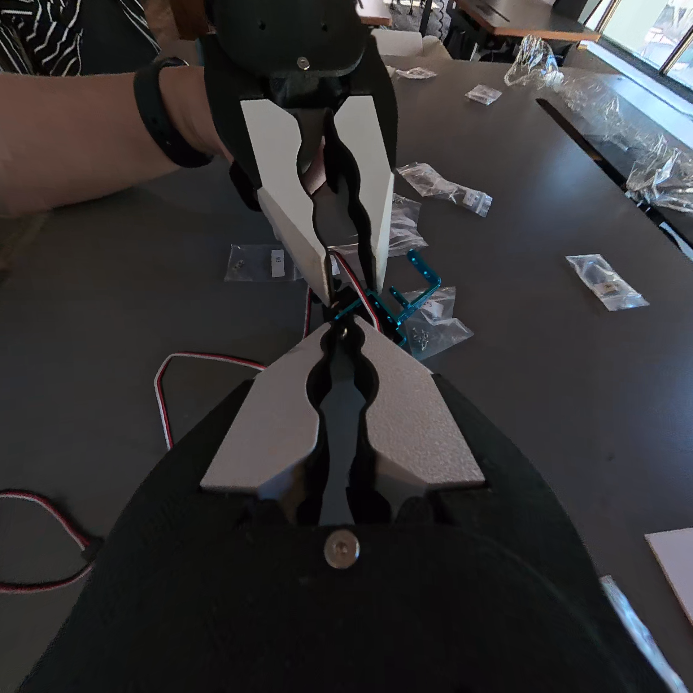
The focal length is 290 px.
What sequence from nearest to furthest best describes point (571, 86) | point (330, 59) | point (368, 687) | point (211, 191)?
1. point (368, 687)
2. point (330, 59)
3. point (211, 191)
4. point (571, 86)

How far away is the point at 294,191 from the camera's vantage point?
5.53 inches

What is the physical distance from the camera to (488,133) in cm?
38.6

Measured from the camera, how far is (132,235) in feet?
0.79

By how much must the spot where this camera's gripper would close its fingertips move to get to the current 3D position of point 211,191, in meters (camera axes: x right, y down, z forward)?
(-0.128, -0.135, 0.125)

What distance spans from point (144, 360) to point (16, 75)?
224 mm

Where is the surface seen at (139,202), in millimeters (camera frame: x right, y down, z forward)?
(-188, -130, 263)

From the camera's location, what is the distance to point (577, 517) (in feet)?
0.51

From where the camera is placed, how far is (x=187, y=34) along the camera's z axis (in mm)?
2485

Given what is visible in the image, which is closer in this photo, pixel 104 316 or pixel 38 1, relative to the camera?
pixel 104 316

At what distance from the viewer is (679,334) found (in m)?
0.23

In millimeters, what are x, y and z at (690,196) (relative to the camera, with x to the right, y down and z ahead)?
(392, -171, 331)

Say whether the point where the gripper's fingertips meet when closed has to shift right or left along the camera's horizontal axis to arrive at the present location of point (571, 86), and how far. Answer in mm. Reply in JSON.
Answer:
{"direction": "right", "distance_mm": 368}

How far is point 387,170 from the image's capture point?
153mm

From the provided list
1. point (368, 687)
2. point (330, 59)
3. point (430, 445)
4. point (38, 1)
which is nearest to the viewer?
point (368, 687)

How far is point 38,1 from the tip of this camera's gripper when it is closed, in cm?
188.0

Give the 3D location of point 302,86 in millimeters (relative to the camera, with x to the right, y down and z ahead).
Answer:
(-22, -131, 146)

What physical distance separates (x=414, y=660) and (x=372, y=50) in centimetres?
22.8

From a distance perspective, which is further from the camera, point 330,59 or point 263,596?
point 330,59

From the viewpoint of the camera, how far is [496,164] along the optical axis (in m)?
0.35

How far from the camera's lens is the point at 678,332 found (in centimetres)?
23.1

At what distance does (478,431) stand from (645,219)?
1.311 ft

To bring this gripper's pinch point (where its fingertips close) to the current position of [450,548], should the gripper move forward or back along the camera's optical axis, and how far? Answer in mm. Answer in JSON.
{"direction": "back", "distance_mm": 103}

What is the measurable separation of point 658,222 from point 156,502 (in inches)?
19.63

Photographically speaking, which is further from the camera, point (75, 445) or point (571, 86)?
point (571, 86)

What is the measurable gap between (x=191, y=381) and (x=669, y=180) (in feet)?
1.80

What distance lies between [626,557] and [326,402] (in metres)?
0.17
